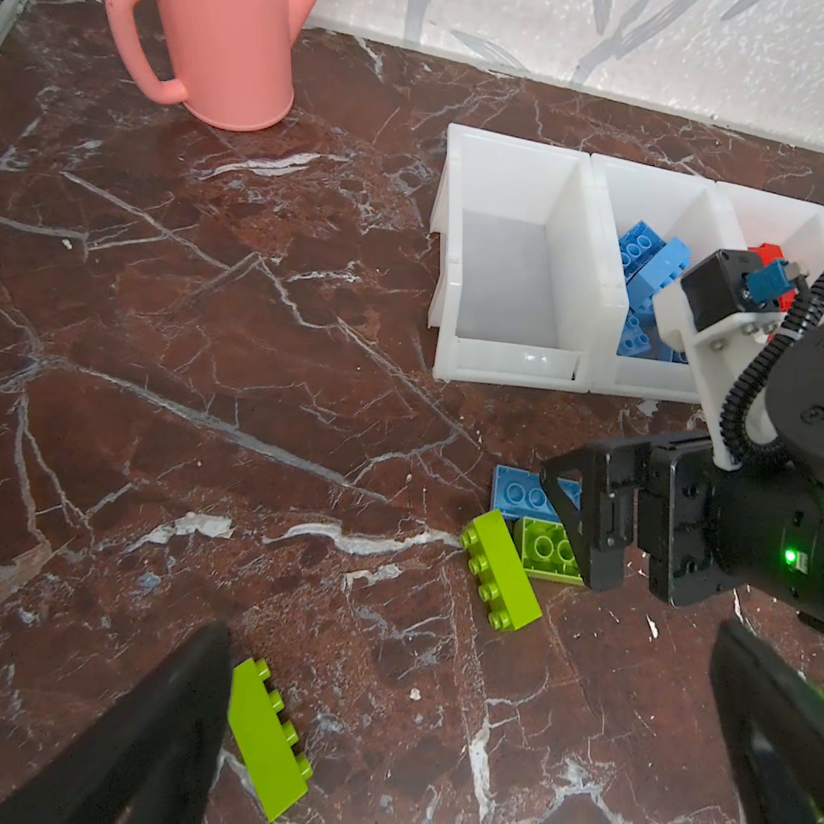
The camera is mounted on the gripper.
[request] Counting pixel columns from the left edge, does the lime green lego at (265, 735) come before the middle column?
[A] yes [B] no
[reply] A
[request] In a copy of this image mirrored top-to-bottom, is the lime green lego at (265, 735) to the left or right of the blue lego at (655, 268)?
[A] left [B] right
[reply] A
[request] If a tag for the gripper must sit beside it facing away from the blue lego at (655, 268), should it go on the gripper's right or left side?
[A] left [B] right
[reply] A
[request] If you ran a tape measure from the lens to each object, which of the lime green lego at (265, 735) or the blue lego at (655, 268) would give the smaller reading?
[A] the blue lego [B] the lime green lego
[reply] B
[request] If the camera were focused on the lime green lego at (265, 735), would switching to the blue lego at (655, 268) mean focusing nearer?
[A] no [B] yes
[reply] A
